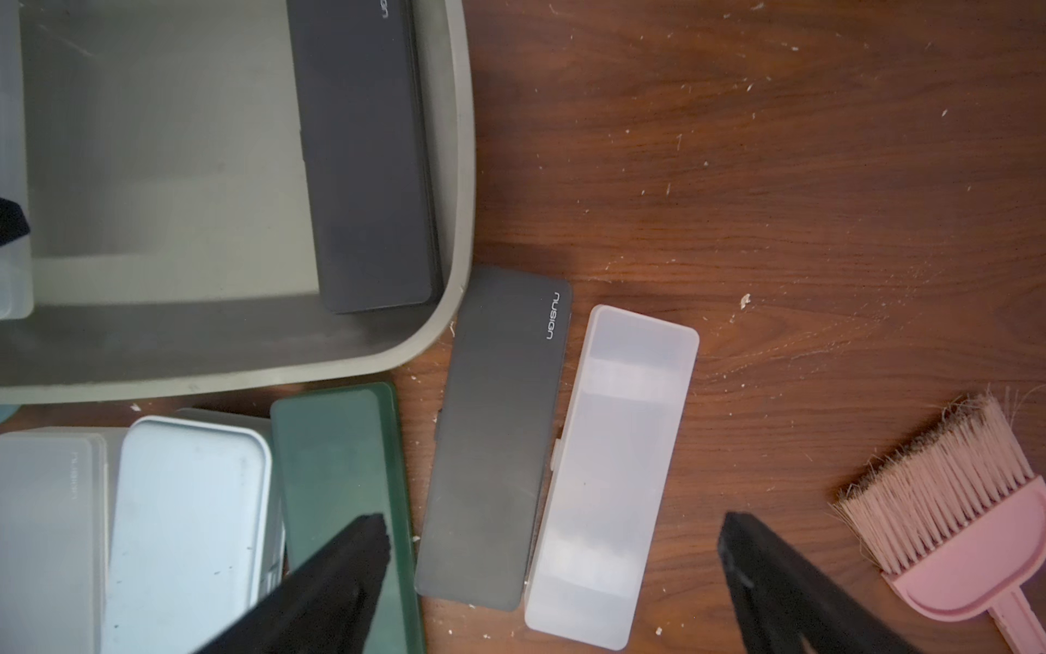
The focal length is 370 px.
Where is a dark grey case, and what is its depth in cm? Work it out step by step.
Pixel: (498, 442)
Edges: (436, 427), (552, 448)
Apparent span = √((552 − 436)² + (448 − 427)²) = 118 px
True span ≈ 7.3 cm
Distance = focal length × true span ÷ apparent span = 370 × 7.3 ÷ 118 = 22.9 cm
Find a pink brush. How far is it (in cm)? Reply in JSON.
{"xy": [950, 510], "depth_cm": 24.7}
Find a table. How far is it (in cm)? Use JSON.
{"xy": [792, 198], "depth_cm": 25.8}
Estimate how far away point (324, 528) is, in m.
0.23
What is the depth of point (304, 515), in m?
0.23
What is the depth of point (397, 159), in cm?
22.0
